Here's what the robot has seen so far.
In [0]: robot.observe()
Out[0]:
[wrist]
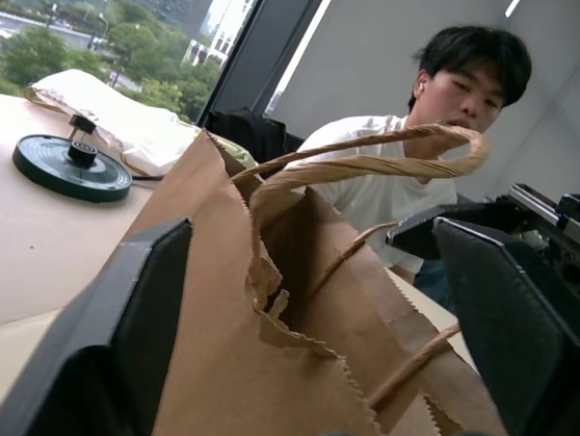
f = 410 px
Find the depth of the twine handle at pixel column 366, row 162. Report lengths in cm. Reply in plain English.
Approximately 15.5 centimetres.
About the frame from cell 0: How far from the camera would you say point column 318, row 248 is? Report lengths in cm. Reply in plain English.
The camera is 20.5 centimetres from point column 318, row 248.
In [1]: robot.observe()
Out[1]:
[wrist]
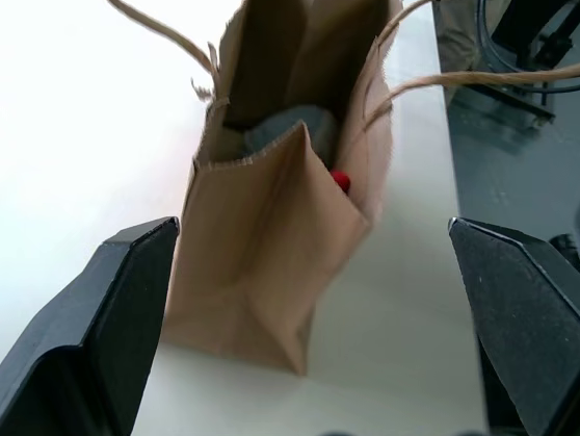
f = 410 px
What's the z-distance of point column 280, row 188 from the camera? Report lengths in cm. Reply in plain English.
That's 17.8 centimetres.
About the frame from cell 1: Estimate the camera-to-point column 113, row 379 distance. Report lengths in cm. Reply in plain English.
It's 6.5 centimetres away.
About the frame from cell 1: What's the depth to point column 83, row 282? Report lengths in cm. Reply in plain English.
The camera is 6.8 centimetres from point column 83, row 282.
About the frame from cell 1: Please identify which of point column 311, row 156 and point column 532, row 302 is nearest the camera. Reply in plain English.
I'd say point column 532, row 302.
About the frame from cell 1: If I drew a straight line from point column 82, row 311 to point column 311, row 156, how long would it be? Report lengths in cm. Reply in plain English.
Just about 11.1 centimetres.
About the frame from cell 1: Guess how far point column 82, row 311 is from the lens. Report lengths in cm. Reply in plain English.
Point column 82, row 311 sits about 6.3 centimetres away.
